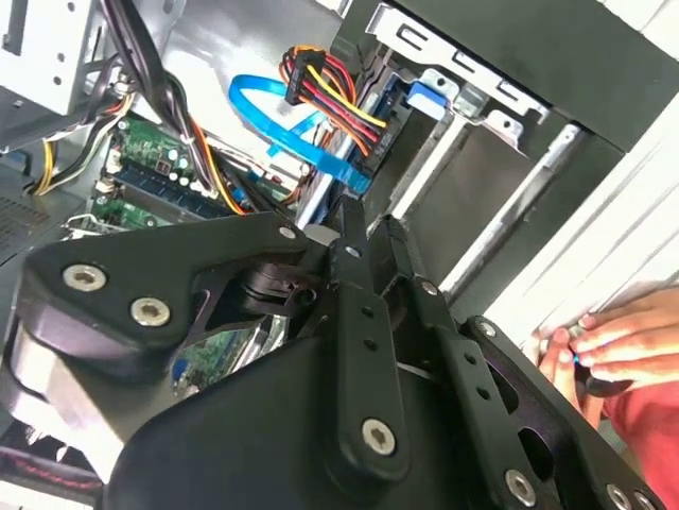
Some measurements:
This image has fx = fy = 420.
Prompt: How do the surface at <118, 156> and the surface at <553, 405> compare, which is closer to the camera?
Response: the surface at <553, 405>

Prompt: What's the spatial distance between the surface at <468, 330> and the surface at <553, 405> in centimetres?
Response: 2.9 centimetres

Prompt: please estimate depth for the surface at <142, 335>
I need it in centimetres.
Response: 6.6 centimetres

